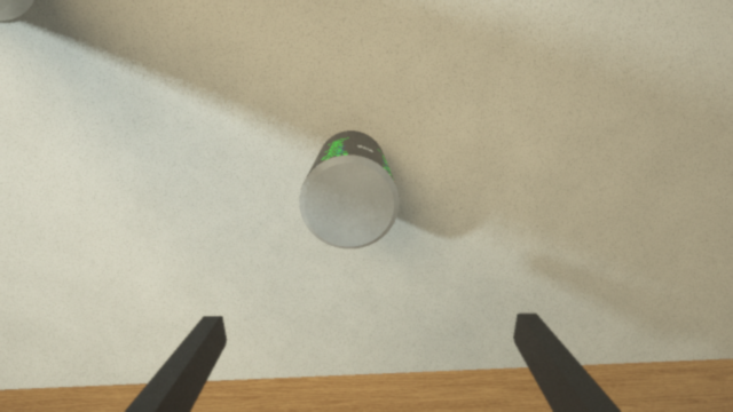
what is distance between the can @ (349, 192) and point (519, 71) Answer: ~21.1 cm
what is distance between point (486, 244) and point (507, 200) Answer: ~5.3 cm
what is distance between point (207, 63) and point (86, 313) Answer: ~32.1 cm
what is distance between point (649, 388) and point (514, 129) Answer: ~161.3 cm
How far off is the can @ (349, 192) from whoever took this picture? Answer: ~21.1 cm
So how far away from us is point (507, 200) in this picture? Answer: ~34.8 cm
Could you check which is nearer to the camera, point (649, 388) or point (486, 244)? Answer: point (486, 244)
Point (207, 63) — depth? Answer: ~29.3 cm
